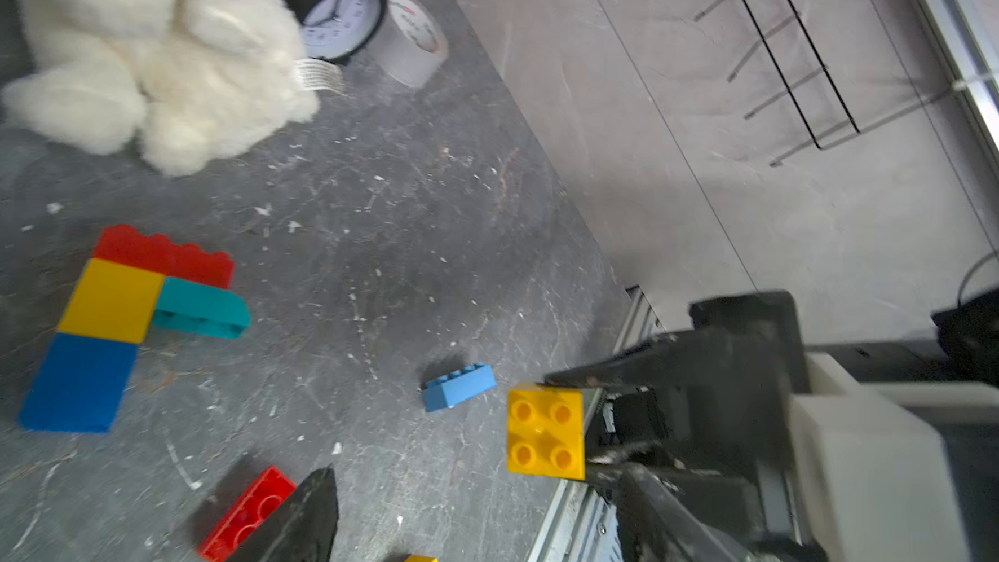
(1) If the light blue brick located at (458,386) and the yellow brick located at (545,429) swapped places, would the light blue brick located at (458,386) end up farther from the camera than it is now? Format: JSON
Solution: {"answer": "no"}
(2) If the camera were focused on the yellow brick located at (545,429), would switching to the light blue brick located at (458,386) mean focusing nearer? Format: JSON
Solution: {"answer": "no"}
